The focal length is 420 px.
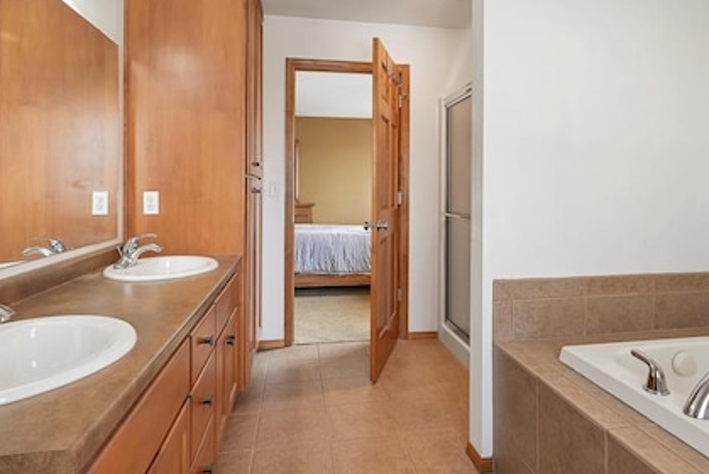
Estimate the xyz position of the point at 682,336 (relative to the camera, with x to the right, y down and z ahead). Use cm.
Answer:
(134, 39, 169)

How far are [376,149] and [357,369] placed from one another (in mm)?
1388

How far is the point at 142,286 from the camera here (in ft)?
4.99

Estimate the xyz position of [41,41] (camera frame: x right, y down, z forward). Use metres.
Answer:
(-1.01, -0.64, 1.38)

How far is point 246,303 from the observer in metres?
2.43

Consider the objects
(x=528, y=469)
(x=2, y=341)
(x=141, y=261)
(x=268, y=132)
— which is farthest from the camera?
(x=268, y=132)

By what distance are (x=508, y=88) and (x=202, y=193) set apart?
1532mm

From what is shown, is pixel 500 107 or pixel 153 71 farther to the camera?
pixel 153 71

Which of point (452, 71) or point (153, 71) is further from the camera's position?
point (452, 71)

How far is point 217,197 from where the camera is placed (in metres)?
2.18

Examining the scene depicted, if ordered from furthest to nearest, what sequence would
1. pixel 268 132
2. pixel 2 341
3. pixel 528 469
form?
pixel 268 132 > pixel 528 469 > pixel 2 341

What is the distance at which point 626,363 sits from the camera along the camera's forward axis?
1.51m

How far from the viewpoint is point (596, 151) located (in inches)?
67.9

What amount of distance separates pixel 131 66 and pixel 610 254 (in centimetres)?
239

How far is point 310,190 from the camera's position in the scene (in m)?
6.73

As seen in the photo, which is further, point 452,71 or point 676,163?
point 452,71

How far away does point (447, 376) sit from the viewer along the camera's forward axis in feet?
8.71

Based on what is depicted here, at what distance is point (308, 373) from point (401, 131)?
5.84ft

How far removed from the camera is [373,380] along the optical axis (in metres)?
2.58

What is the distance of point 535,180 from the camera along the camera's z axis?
171 cm

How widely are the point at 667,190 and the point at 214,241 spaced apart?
2139mm

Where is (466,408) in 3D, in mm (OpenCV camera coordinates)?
(595, 886, 2281)

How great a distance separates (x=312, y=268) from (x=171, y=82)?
268cm
